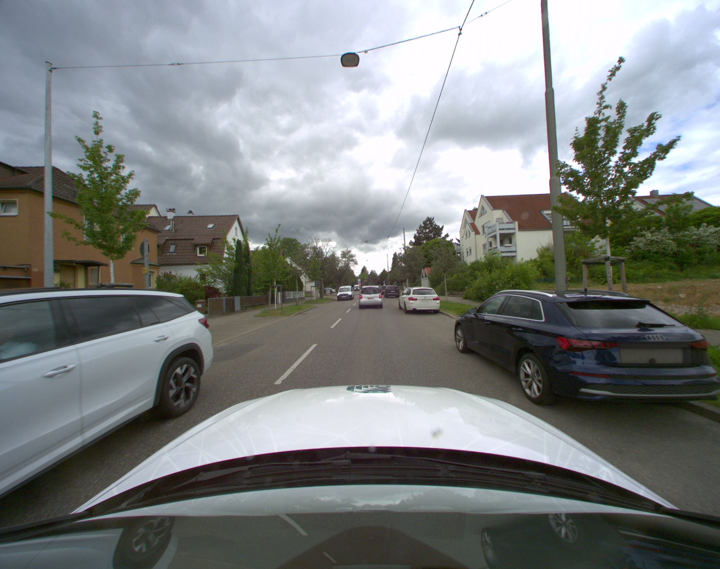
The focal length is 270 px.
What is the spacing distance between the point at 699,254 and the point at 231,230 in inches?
1883

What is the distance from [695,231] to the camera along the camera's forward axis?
85.2 feet

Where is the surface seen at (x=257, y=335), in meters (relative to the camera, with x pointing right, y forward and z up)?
(-3.95, 9.94, -1.90)

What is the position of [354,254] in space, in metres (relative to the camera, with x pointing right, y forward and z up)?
(-2.17, 53.35, 5.49)

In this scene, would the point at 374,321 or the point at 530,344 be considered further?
the point at 374,321

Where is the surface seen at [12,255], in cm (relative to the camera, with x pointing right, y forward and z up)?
(-1756, 1343, 136)

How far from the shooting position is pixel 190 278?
22854mm

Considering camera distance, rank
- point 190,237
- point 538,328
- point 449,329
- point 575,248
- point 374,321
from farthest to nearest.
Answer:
point 190,237 > point 575,248 > point 374,321 > point 449,329 > point 538,328

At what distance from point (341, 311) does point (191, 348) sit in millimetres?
14205

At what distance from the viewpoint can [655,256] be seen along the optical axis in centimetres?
2518

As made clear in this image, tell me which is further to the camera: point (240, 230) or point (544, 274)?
point (240, 230)

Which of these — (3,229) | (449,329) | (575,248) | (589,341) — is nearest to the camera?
(589,341)

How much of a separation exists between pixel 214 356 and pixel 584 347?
194 inches

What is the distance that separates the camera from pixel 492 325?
4.57m

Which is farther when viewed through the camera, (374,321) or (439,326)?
(374,321)

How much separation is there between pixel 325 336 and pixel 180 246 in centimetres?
2615

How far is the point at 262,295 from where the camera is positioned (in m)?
23.8

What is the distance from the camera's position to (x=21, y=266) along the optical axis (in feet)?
44.4

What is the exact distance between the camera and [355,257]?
2124 inches

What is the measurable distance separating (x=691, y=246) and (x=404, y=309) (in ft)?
100

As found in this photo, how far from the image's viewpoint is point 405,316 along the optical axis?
13.7 meters

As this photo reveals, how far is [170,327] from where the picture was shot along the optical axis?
3432 millimetres

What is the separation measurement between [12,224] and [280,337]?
1621 cm
